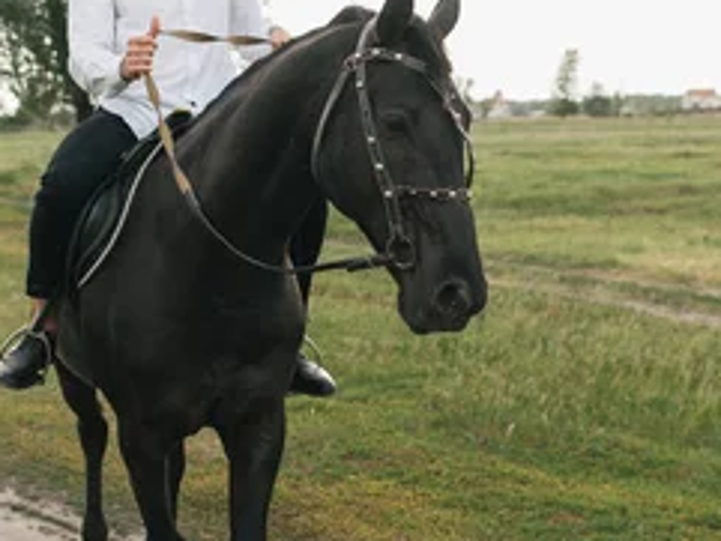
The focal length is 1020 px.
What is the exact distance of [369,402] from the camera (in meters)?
10.4

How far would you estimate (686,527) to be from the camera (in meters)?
7.34

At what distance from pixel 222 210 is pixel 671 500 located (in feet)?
16.9

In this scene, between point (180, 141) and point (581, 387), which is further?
point (581, 387)

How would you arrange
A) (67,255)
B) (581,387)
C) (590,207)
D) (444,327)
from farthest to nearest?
(590,207)
(581,387)
(67,255)
(444,327)

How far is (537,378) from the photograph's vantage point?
10.7 meters

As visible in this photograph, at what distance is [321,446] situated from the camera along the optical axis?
8978 mm

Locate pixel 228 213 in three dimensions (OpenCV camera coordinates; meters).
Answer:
(-0.54, -0.23, 4.08)

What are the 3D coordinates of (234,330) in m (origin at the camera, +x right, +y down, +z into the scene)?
(-0.53, 0.25, 4.20)

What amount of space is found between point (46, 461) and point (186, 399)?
15.3 feet

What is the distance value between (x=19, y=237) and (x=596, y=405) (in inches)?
762

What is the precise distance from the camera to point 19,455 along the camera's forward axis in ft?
27.8

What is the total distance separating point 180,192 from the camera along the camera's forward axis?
4289 mm

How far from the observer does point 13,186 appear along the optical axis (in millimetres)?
43735

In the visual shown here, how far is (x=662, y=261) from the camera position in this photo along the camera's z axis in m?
21.3

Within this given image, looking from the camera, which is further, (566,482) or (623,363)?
(623,363)

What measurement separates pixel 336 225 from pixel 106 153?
22.0m

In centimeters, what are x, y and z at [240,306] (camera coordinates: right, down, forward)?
(-50, 15, 418)

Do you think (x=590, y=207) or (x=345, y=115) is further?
(x=590, y=207)

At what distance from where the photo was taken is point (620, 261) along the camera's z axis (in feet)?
70.9

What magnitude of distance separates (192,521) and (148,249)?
333 cm

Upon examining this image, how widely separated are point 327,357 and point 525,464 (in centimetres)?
378

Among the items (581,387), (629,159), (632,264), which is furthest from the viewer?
(629,159)
